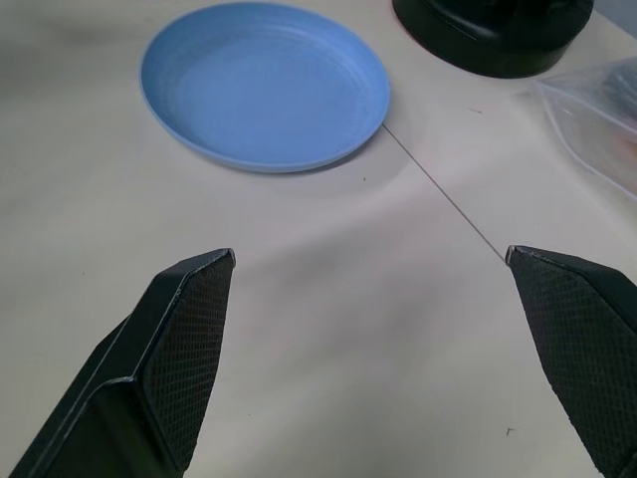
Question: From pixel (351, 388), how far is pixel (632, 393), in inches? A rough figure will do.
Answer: approximately 7 inches

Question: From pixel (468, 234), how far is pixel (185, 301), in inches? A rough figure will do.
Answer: approximately 10 inches

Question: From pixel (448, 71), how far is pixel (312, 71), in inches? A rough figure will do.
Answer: approximately 6 inches

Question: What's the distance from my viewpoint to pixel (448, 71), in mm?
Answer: approximately 394 millimetres

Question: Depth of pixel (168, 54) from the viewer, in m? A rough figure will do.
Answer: approximately 0.31 metres

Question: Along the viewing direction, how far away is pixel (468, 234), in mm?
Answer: approximately 294 millimetres

